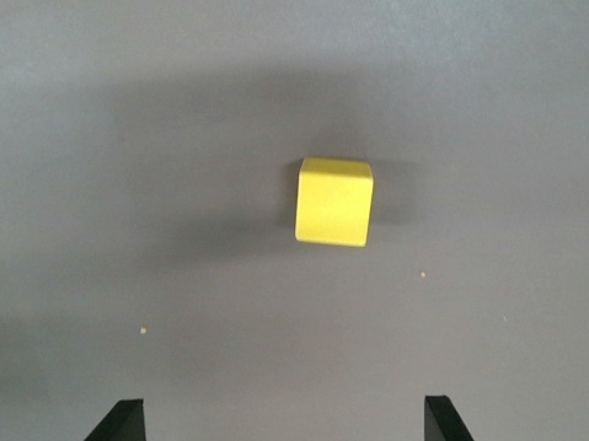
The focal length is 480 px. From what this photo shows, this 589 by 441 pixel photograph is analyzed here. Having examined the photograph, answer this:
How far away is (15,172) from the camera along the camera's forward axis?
38.4cm

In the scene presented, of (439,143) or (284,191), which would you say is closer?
(439,143)

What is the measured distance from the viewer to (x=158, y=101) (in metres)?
0.355

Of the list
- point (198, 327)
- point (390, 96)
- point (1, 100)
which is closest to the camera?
point (390, 96)

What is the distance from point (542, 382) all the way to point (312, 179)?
0.285 meters

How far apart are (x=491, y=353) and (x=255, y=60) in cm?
31.0

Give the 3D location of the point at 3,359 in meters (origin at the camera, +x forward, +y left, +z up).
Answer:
(0.450, 0.271, -0.130)

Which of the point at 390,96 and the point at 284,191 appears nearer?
the point at 390,96

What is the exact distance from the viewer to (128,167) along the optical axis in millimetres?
375

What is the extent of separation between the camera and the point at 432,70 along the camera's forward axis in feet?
1.082

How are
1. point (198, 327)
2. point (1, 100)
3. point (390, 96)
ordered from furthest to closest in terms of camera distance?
point (198, 327) > point (1, 100) > point (390, 96)

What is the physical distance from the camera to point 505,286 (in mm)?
381

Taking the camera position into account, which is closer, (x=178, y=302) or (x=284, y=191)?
(x=284, y=191)

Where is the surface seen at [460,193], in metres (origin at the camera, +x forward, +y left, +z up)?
(0.359, -0.127, 0.021)

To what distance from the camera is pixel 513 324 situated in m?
0.392

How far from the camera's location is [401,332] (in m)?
0.404

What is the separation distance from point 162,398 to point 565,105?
42.2cm

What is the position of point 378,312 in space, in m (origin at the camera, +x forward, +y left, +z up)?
(0.400, -0.071, -0.078)

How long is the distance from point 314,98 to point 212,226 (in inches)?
5.09

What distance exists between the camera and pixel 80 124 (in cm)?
36.6

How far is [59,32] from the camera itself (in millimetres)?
344

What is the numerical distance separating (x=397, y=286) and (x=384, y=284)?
11 mm

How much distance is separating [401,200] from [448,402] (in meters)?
0.243
